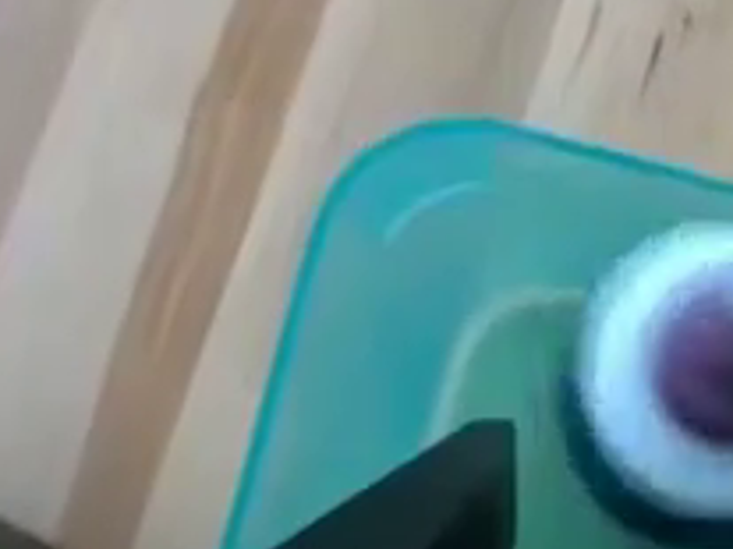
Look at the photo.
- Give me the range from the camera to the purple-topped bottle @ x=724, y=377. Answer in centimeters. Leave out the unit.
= 15.3
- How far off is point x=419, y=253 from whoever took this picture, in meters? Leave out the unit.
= 0.220
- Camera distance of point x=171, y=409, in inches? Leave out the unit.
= 8.8
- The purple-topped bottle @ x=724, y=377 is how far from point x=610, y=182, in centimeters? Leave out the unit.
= 6.8
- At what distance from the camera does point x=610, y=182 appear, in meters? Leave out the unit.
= 0.213
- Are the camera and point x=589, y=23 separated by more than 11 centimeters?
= Yes.
